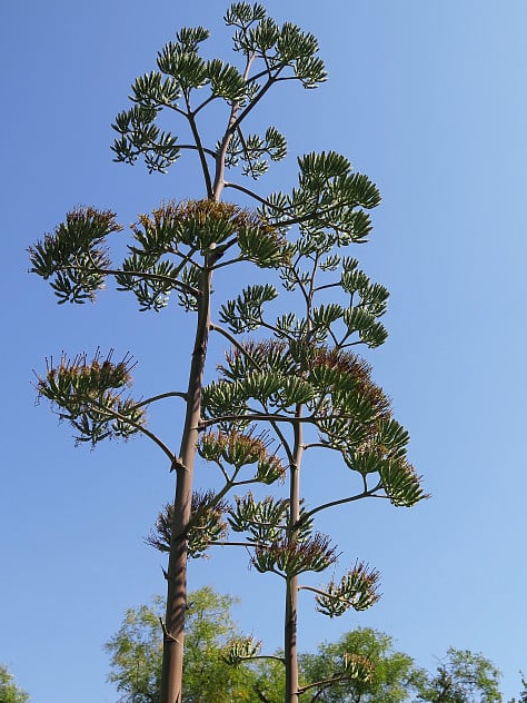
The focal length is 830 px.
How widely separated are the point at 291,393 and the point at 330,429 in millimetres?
595

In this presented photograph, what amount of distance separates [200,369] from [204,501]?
889 millimetres

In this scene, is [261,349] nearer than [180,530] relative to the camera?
No

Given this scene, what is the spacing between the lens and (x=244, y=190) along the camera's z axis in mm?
6699

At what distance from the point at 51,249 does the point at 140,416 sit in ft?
4.15

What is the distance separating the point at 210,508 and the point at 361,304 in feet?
13.6

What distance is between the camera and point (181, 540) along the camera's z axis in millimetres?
5051

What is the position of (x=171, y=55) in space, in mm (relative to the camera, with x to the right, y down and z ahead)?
(-734, -2371, 6732)

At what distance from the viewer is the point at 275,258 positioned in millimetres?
5829

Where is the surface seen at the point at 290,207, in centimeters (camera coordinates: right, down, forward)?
(22, -116, 675)

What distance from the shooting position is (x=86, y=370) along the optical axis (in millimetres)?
5251

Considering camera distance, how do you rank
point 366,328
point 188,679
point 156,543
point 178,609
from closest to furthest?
point 178,609, point 156,543, point 366,328, point 188,679

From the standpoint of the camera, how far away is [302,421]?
5694mm

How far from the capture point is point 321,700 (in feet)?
56.4

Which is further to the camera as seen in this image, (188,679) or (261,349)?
(188,679)

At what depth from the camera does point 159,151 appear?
7.00m

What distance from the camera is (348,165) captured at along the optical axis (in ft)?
21.4

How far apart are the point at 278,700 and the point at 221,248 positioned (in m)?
13.7

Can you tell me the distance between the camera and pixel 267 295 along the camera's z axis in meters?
8.41

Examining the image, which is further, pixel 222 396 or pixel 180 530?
pixel 222 396

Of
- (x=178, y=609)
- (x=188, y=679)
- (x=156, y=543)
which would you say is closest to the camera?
(x=178, y=609)

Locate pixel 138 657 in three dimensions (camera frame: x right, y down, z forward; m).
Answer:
(-2.65, 6.50, 17.54)

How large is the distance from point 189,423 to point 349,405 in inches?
51.6
